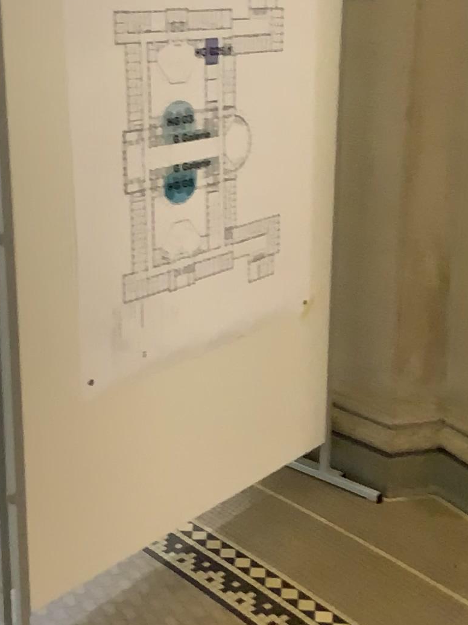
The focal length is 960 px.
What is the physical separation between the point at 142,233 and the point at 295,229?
64 centimetres

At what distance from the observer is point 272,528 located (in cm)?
291

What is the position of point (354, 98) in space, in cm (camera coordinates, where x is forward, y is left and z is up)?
(290, -37, 65)

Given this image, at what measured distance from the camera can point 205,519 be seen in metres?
2.93

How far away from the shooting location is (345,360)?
3.13m

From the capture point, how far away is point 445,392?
3112 mm

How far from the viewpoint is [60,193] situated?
2096mm

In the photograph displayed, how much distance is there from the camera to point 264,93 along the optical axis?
8.35 feet

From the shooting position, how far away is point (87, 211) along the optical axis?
2.16m

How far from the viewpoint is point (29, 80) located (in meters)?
1.95

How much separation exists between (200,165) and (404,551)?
4.16 feet

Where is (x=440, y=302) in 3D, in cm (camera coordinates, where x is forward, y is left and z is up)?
(305, -65, 3)

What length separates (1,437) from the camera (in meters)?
2.15

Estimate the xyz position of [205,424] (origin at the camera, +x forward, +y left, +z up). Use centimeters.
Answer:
(266, 8, -31)

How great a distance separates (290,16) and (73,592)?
1618mm
